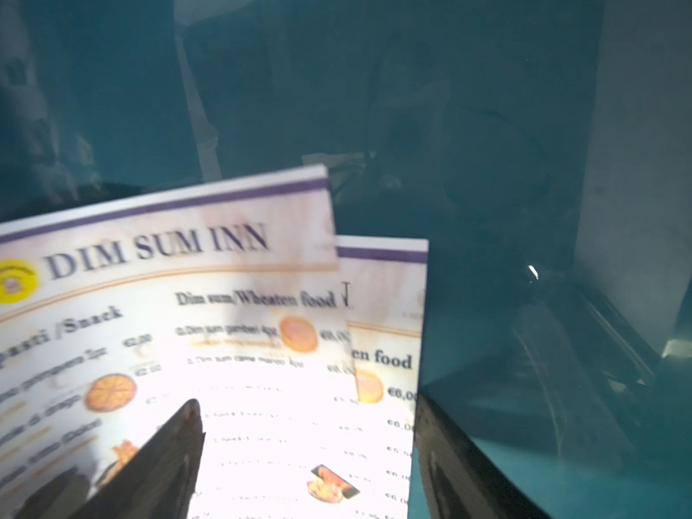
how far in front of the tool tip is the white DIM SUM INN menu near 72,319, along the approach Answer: 0.9 cm from the fingertips.
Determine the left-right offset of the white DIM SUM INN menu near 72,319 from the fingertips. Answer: That's 7.4 cm to the left.
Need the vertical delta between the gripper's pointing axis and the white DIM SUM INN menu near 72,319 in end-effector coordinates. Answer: I'd say 3.0 cm up.
